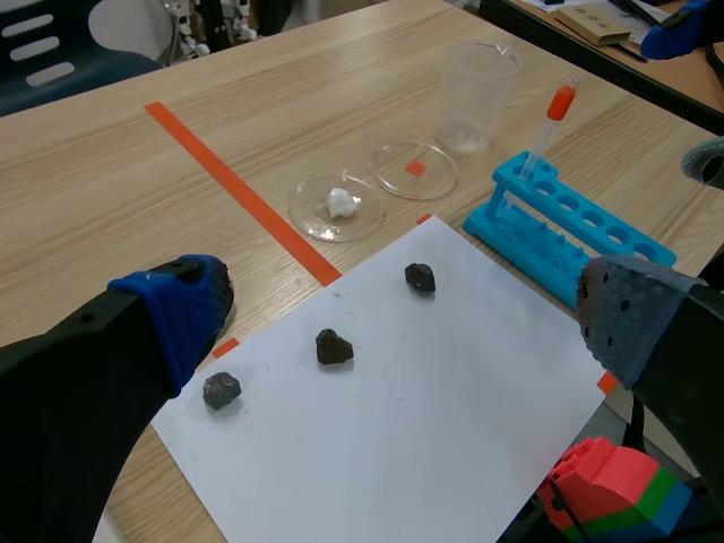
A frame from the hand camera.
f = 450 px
### Please estimate how far the surface at 451,22 lies from the surface at 311,236. I need it in millimetres.
528 mm

### Please estimate how far the surface at 102,177 lies from the surface at 89,157. I need it in millimetres.
35 mm

### Please estimate how far the surface at 304,281 lies from the surface at 347,108. I need it in millimetres.
266 mm

### How far does the surface at 304,281 lie from the point of view of this shot? I need it in millimetres.
371 mm

### Nearer to camera: the surface at 698,118, or the surface at 102,177?
The surface at 102,177

### What depth would a depth sensor at the camera report for the surface at 311,236? I need it in millimetres.
402 mm

### Does the gap between the lens and the surface at 89,157 exceed 900 mm? True or false?
False

